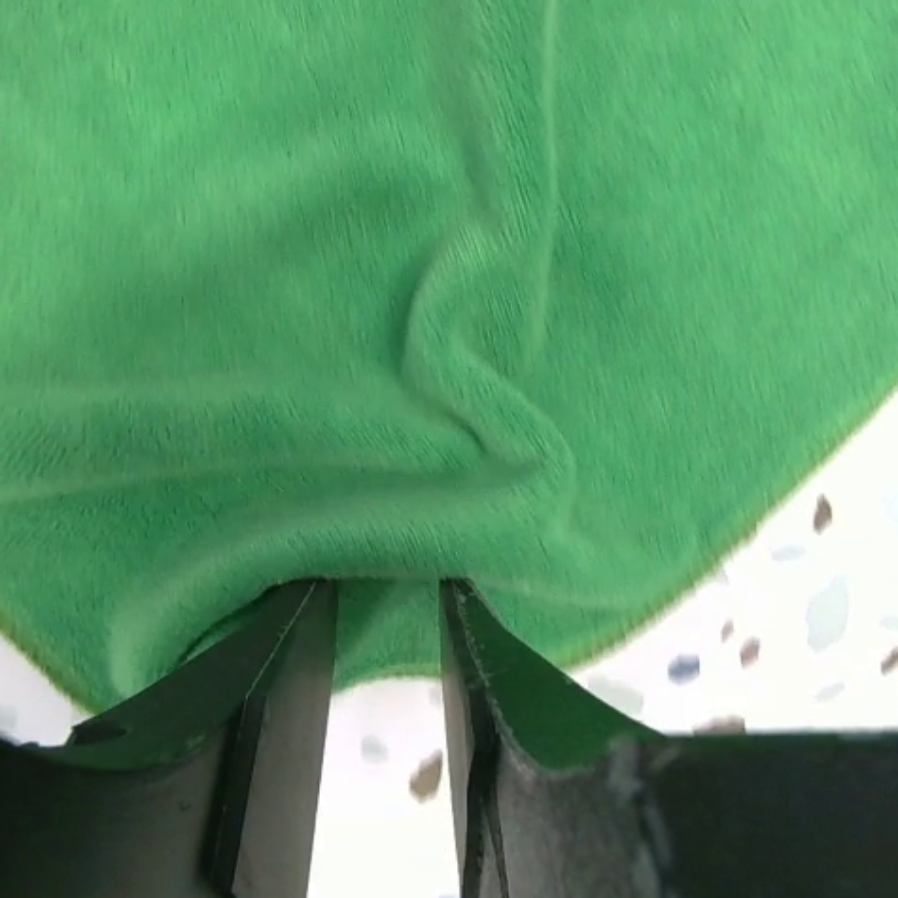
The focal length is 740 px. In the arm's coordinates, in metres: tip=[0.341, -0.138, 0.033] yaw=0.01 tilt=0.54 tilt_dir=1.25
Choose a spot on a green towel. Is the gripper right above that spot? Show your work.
Green towel: at (210, 303)
Spot straight below the gripper: (379, 563)
Offset right in the image ≈ -0.030 m
Offset up in the image ≈ 0.053 m
Image right, in the arm's axes = (cos(yaw), sin(yaw)) = (cos(0.01), sin(0.01)) = (1.000, 0.010)
Image up, in the arm's axes = (-sin(yaw), cos(yaw)) = (-0.010, 1.000)
Move = offset right × image right + offset up × image up = -0.030 × (1.000, 0.010) + 0.053 × (-0.010, 1.000) = (-0.031, 0.053) m
Target = tip + move = (0.341, -0.138) + (-0.031, 0.053) = (0.310, -0.085) m
Distance to move = √((-0.031)² + 0.053²) = 0.061 m
Lined up (within 0.02 m)? 0.061 ≥ 0.02, so no
